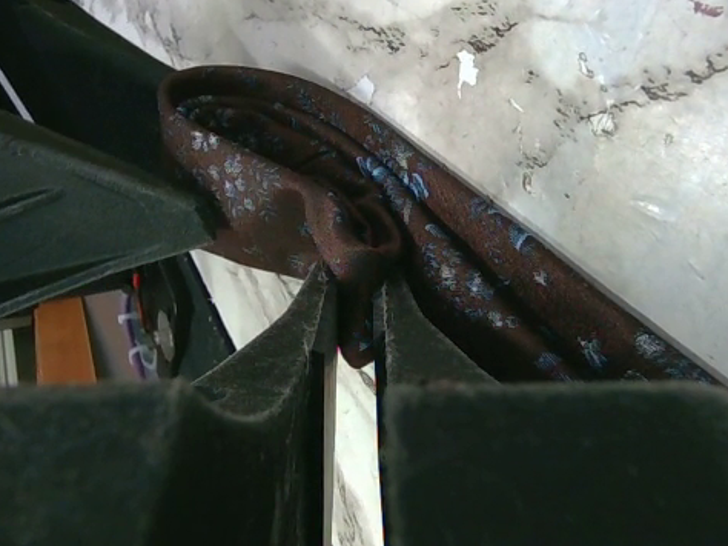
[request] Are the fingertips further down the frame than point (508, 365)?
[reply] No.
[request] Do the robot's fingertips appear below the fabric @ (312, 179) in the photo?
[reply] Yes.
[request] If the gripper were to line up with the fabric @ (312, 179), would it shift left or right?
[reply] The fabric @ (312, 179) is positioned to the gripper's left.
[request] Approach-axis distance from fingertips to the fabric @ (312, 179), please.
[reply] Counting only the direction the gripper points, the fabric @ (312, 179) is ahead of the jaw tips by 0.6 in.
